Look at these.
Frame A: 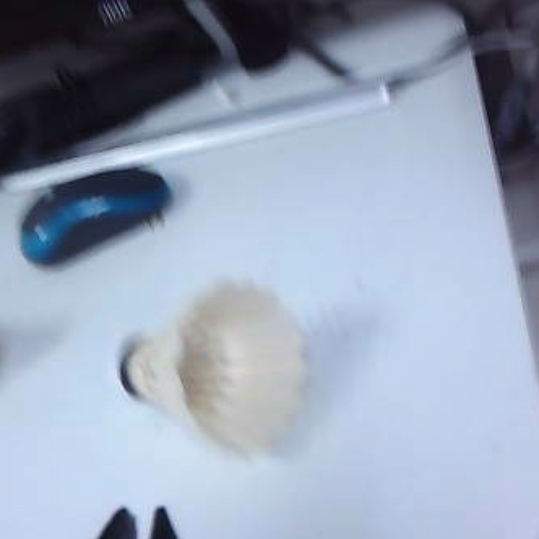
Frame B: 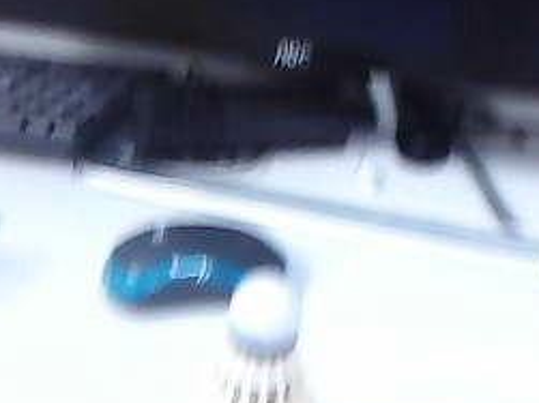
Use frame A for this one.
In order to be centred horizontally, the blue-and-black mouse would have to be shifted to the right.
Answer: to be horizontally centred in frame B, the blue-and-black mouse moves right.
